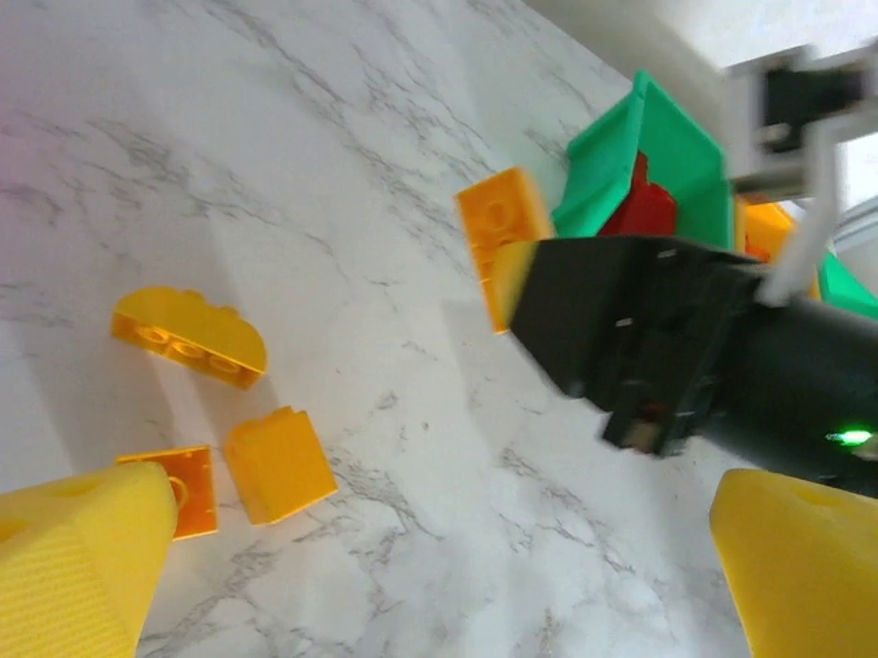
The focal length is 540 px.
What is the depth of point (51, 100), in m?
0.25
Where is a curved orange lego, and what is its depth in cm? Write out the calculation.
Position in the image: (172, 322)
Edges: (121, 300), (266, 359)
Apparent size = √((266 - 121)² + (359 - 300)²) = 157 px
Real size ≈ 6.1 cm
Depth = focal length × real size / apparent size = 540 × 6.1 / 157 = 21.0 cm
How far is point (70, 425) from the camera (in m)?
0.21
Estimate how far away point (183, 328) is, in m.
0.22
